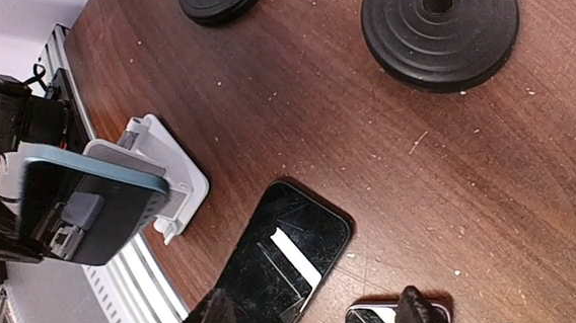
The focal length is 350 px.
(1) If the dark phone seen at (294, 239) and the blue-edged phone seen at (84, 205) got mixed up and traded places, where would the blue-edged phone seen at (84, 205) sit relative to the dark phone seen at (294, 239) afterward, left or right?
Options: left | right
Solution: right
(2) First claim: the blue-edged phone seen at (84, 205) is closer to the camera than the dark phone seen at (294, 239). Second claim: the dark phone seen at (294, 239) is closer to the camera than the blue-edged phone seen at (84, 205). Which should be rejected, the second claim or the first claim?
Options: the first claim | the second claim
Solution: the second claim
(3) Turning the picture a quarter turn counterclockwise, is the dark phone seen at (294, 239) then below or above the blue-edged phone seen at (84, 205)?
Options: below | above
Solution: above
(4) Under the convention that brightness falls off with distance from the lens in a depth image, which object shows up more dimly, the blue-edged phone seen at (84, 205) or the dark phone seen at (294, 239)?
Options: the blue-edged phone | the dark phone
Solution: the dark phone
